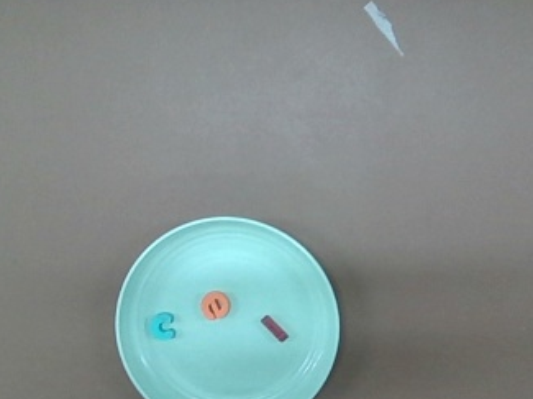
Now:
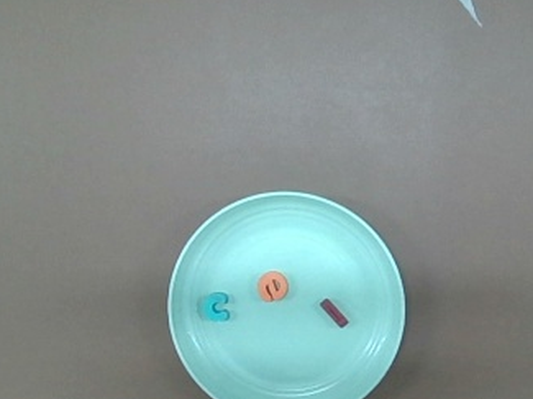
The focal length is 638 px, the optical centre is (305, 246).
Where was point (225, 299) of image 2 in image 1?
[171, 319]
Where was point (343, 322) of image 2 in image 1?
[283, 337]
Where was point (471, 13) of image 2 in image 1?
[393, 44]
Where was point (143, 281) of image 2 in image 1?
[93, 304]
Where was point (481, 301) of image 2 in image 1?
[412, 312]
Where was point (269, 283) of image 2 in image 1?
[212, 302]
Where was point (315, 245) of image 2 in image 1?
[254, 265]
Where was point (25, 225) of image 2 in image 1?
out of view
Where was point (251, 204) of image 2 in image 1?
[192, 229]
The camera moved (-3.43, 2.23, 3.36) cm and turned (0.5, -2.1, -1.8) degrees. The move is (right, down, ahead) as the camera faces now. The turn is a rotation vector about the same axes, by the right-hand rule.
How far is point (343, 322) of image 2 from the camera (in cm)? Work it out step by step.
Match in image 1: (283, 337)
Lens distortion: small
Without the rotation = (283, 337) rotated by (-0.5, 2.1, 1.8) degrees = (303, 342)
Shift in x = 303 - 343 = -40 px
Pixels from centre = 303 - 305 = -2 px
Depth = (focal length * move right - pixels from centre * move ahead) / shift = (638 * (-3.43) - (-2) * 3.36) / (-40) = (-2188.34 - (-6.72)) / (-40) = -2181.62 / (-40) = 54.5 cm
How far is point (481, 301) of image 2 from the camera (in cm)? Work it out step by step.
Match in image 1: (412, 312)
Lens distortion: small
Without the rotation = (412, 312) rotated by (-0.5, 2.1, 1.8) degrees = (434, 322)
Shift in x = 434 - 481 = -47 px
Pixels from centre = 434 - 305 = 129 px
Depth = (focal length * move right - pixels from centre * move ahead) / shift = (638 * (-3.43) - 129 * 3.36) / (-47) = (-2188.34 - 433.44) / (-47) = -2621.78 / (-47) = 55.8 cm
